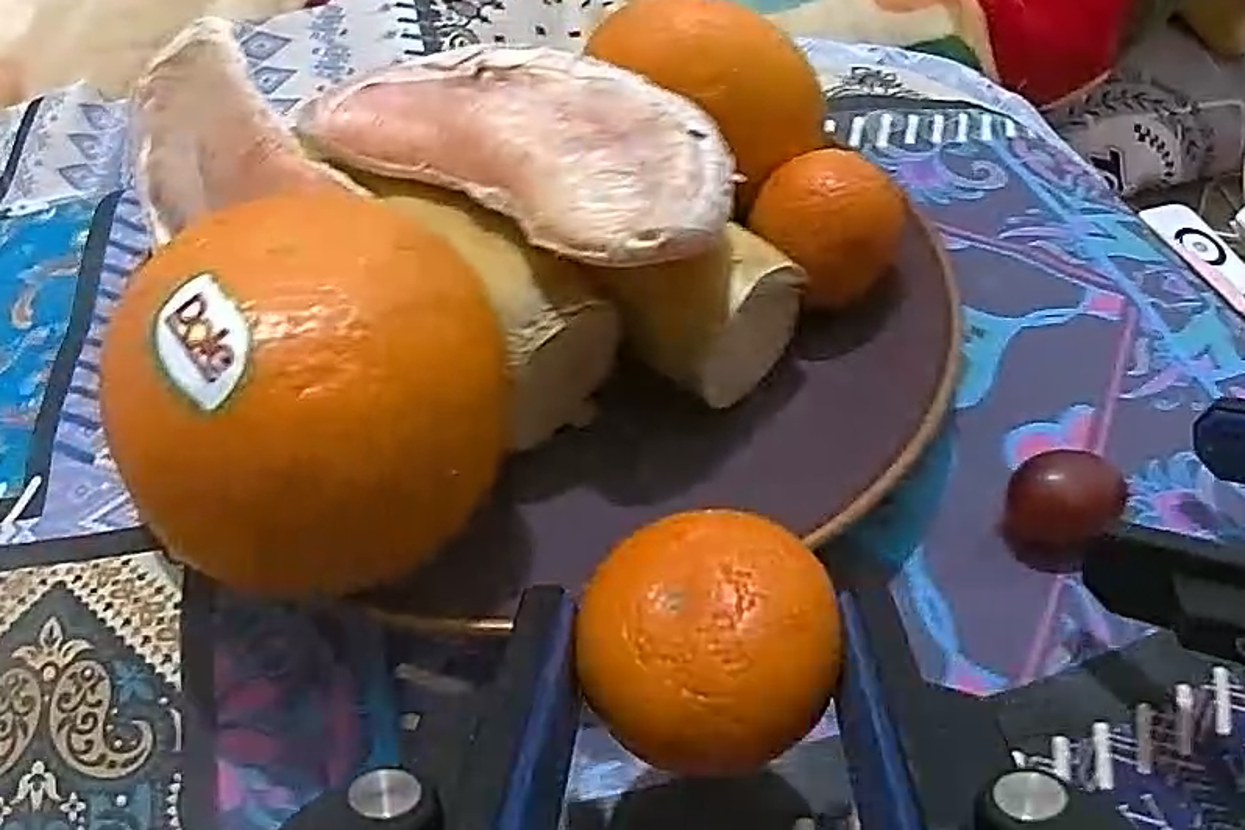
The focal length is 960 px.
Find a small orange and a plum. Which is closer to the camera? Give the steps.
Small orange: at (712, 638), depth: about 10.5 cm
Plum: at (1066, 496), depth: about 18.1 cm
Compare the depths: 10.5 < 18.1
Closer to the camera: small orange
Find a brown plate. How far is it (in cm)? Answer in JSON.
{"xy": [910, 362], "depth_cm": 20.0}
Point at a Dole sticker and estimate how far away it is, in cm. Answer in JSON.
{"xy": [205, 344], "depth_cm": 11.3}
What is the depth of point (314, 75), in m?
0.392
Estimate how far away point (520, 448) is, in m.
0.183
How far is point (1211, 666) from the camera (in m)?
0.166
